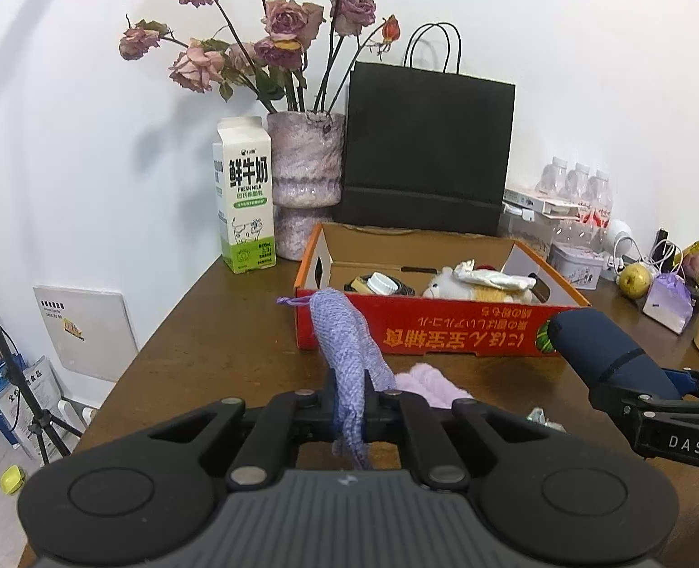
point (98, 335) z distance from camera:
29.9 inches.
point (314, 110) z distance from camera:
17.3 inches.
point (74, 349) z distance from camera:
31.2 inches.
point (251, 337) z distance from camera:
13.8 inches.
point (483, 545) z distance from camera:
1.5 inches.
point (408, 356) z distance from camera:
13.2 inches.
